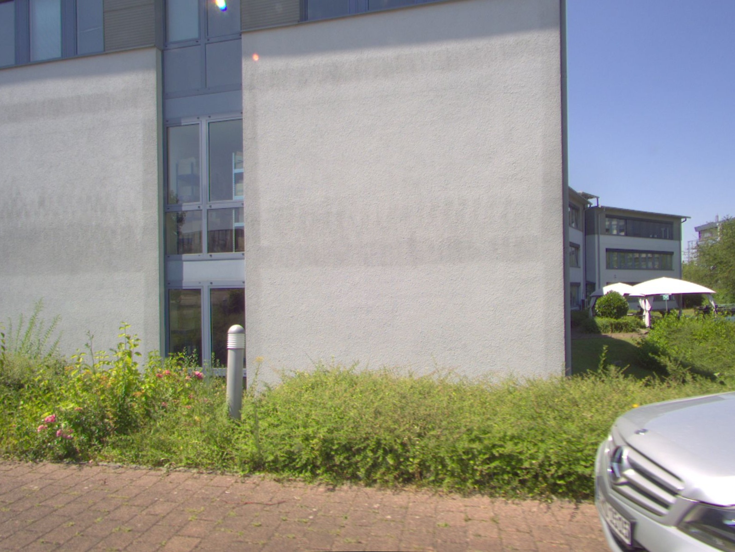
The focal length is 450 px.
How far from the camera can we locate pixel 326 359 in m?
8.29

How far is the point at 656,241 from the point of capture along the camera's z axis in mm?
48248

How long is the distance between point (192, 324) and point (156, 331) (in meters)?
0.86

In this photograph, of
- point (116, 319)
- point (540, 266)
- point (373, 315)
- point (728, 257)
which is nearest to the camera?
point (540, 266)

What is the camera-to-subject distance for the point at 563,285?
24.4 ft

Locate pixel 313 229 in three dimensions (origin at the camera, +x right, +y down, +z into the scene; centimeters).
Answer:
(-102, -83, 841)

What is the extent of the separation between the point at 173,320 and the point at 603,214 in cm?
4390

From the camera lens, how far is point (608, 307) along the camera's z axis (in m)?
24.4

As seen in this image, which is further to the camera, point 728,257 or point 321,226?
point 728,257

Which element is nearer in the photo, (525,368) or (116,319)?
(525,368)

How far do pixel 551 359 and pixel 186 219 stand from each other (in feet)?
25.3

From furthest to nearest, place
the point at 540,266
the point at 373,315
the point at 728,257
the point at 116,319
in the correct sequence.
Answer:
the point at 728,257 > the point at 116,319 > the point at 373,315 > the point at 540,266

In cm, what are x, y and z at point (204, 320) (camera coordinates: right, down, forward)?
(-328, 86, 901)

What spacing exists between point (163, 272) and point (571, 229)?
309 inches

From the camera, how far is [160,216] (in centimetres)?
914

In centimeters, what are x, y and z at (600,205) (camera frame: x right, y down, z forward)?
(2205, -635, 4303)

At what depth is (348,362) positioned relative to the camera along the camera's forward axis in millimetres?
8199

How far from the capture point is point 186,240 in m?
9.71

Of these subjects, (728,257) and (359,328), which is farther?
(728,257)

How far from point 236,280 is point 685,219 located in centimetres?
5646

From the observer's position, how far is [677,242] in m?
50.3

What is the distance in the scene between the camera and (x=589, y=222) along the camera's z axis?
43.8m

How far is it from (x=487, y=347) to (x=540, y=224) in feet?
7.14
